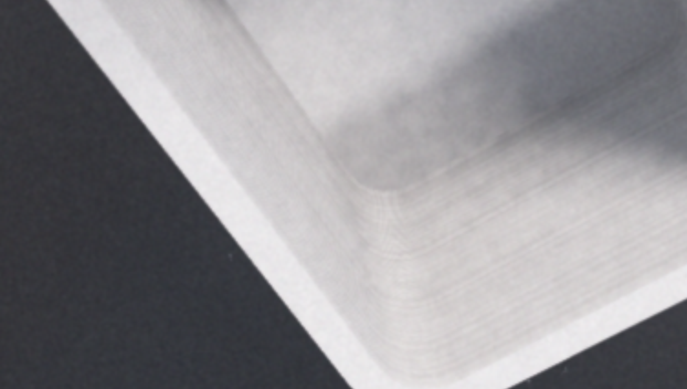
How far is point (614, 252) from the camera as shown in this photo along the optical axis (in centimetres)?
22.8

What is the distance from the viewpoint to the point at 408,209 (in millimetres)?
277

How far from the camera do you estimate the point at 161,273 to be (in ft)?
0.971

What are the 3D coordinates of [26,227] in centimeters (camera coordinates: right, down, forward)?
(-7.2, 0.8, 28.7)

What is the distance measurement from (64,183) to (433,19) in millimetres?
90

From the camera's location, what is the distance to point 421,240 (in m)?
0.265

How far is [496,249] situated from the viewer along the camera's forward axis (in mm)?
248

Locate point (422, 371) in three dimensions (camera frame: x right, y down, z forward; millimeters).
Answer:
(14, 32, 228)

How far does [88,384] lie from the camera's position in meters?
0.310

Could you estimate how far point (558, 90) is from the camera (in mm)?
277

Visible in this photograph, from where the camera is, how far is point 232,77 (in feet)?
0.764
